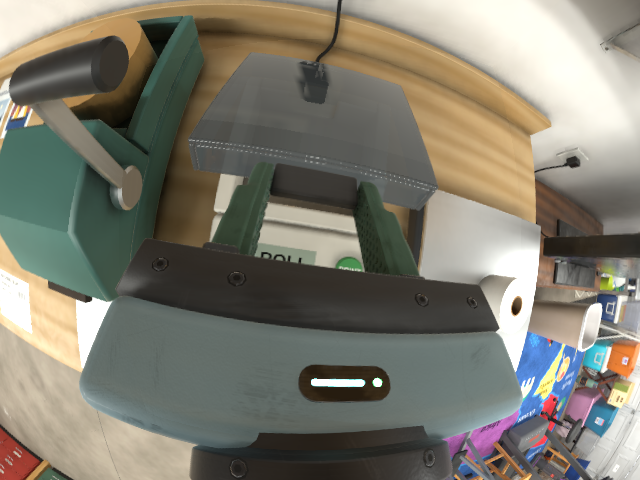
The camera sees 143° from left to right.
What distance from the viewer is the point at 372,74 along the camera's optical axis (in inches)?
14.27

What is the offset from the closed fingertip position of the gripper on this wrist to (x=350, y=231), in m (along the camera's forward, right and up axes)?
(0.091, 0.032, -0.024)

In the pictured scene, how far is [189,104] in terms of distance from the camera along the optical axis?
311mm

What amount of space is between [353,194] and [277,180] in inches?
1.72

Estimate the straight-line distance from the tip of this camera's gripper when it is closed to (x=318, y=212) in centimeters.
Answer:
8.6

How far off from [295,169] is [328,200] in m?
0.027

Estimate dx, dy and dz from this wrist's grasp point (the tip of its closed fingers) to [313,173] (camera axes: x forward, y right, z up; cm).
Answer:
(-0.4, -0.1, 0.7)

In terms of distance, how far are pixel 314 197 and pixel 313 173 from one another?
17 mm

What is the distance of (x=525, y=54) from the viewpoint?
0.249 metres

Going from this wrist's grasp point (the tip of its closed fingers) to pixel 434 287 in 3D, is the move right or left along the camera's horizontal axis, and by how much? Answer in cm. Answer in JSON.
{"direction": "right", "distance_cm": 3.8}

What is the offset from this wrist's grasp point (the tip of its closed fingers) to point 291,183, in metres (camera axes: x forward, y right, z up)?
(-0.012, -0.013, -0.001)

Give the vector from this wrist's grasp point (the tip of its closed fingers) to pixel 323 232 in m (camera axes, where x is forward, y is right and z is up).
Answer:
(0.087, 0.006, -0.025)

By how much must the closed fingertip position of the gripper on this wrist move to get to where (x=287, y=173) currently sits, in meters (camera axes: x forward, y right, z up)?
(-0.009, -0.015, 0.006)

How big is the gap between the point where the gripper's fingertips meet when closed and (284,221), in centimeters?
8.8

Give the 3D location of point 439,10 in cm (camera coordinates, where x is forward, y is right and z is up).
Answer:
(24.0, 17.7, 33.9)

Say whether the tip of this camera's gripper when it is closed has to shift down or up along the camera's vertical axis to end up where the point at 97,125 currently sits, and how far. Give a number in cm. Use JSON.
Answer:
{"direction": "up", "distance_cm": 6.3}

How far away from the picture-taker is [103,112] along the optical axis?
193 millimetres

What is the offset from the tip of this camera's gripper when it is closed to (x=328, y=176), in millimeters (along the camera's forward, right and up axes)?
(-3, 8, 5)

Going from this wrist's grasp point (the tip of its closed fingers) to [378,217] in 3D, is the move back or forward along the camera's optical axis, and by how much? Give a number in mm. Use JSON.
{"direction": "back", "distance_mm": 29}

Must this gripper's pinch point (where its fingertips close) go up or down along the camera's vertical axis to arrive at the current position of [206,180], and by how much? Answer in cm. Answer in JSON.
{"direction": "up", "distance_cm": 4.8}
